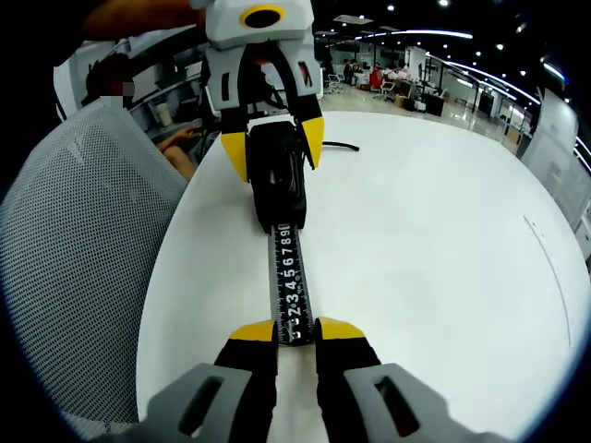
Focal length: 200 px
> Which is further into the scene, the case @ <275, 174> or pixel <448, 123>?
pixel <448, 123>
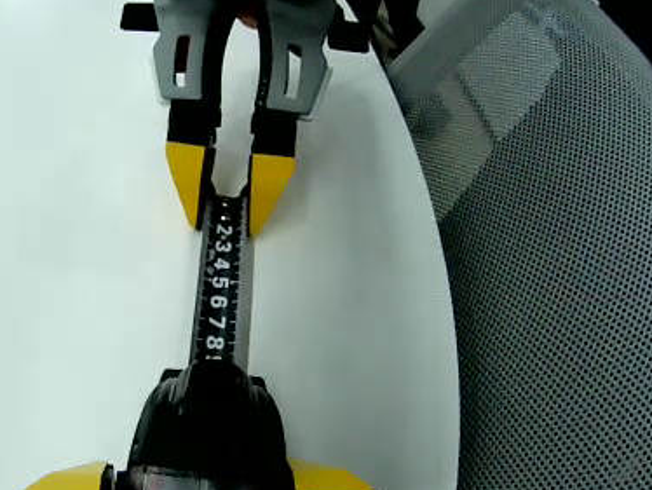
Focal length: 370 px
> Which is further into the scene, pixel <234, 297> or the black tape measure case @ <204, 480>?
pixel <234, 297>
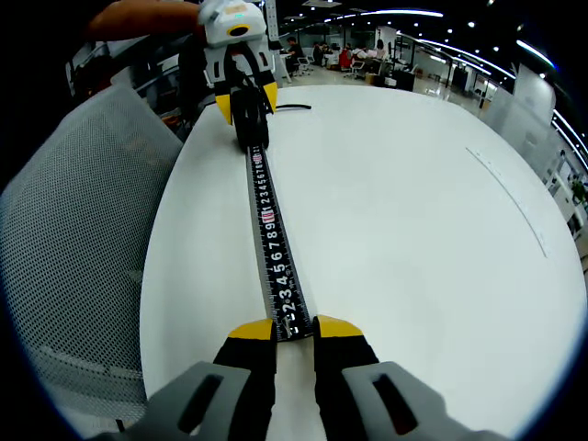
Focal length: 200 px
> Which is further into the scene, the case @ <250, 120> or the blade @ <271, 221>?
the case
